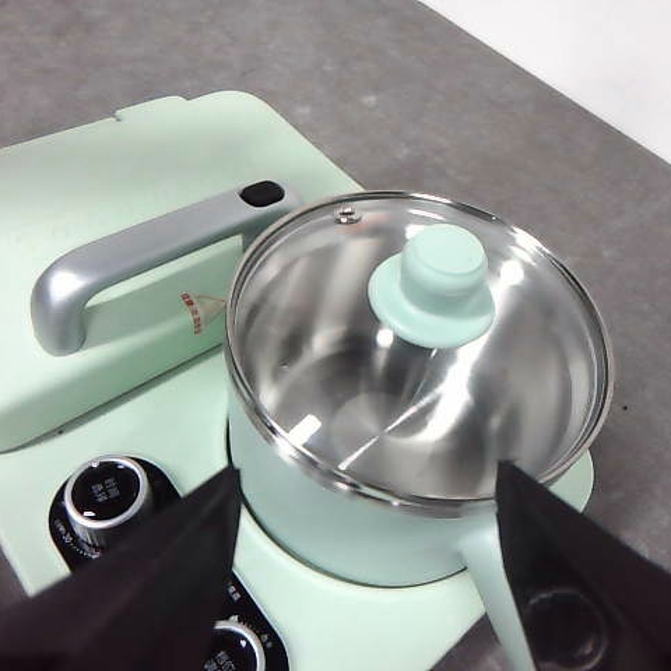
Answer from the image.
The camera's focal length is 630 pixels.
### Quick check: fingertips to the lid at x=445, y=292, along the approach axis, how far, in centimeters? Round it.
approx. 11 cm

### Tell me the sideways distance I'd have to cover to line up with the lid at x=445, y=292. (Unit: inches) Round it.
right: 1 in

